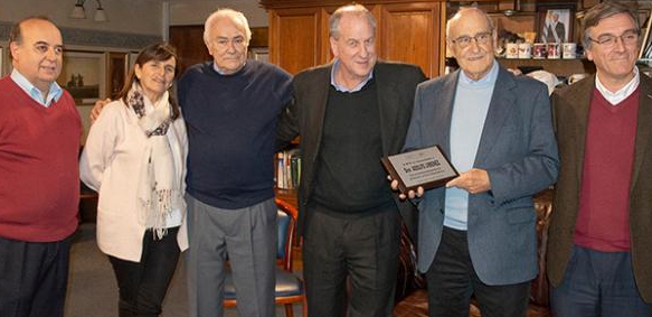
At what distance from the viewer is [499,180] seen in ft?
7.33

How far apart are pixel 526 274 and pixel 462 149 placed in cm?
45

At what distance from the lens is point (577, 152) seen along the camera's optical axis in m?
2.21

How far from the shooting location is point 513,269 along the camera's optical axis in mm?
2308

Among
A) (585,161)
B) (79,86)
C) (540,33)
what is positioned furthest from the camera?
(79,86)

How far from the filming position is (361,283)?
2.65 meters

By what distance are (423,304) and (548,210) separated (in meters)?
0.74

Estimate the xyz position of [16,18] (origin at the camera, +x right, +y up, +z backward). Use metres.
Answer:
(-3.19, 1.44, -7.45)

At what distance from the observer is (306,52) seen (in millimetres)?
5428

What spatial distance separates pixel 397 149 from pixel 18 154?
1346 mm

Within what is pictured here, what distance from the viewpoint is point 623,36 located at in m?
2.17

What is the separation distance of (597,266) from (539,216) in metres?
1.15

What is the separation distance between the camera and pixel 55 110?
269 cm

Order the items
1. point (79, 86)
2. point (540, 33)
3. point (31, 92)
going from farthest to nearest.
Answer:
point (79, 86)
point (540, 33)
point (31, 92)

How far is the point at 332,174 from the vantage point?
2.60 m

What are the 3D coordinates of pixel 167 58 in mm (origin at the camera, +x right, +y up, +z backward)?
(-615, 385, -2802)

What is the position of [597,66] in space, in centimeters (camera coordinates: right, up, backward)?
(84, 28, -225)

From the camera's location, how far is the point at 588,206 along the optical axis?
2.21 meters

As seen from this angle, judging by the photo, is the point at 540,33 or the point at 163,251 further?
the point at 540,33

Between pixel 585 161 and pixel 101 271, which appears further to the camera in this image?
pixel 101 271

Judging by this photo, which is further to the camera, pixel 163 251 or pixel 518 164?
pixel 163 251

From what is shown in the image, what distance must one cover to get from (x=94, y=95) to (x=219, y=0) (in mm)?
1959

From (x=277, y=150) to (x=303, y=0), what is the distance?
2.64m
